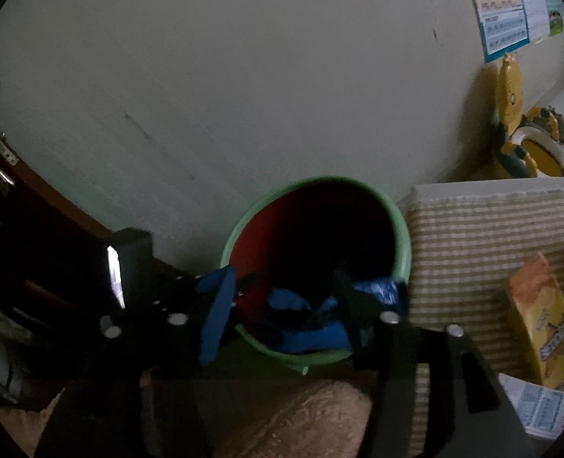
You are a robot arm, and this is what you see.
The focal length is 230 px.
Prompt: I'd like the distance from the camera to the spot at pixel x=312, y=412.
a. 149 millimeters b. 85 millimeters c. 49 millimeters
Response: a.

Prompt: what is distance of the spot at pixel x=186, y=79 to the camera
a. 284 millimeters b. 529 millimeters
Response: a.

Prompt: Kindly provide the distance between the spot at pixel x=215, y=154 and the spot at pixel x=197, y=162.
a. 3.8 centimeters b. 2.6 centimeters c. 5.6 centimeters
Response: a.

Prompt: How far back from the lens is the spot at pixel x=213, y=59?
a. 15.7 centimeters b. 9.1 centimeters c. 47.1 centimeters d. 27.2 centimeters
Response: d.

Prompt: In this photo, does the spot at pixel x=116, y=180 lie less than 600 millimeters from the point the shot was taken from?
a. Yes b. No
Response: a.

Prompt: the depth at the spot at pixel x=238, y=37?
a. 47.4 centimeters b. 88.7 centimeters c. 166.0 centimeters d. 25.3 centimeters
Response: d.

